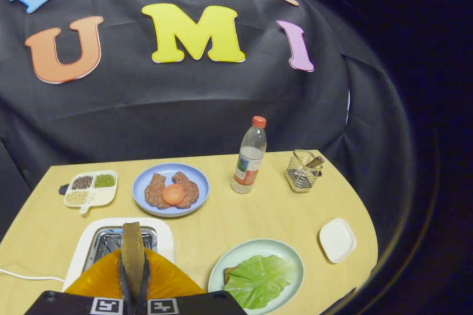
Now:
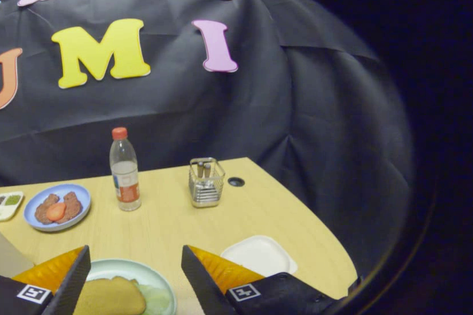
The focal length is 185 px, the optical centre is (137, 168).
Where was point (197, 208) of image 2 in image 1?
[295, 192]
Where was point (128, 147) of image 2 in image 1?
[263, 135]
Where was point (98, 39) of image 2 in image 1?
[195, 20]
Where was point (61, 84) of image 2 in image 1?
[155, 58]
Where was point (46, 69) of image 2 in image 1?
[136, 41]
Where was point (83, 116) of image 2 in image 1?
[180, 94]
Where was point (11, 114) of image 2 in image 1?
[92, 85]
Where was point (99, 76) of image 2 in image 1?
[197, 56]
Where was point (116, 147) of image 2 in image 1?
[253, 134]
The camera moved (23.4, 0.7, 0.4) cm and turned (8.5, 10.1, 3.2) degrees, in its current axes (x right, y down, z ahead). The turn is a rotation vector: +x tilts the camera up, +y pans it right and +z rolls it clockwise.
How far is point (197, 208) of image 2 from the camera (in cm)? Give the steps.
In image 1: (295, 192)
Lens distortion: too large to triangulate
Depth ≈ 44.0 cm
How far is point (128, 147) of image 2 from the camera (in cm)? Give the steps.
In image 1: (263, 135)
Lens distortion: too large to triangulate
Depth ≈ 38.8 cm
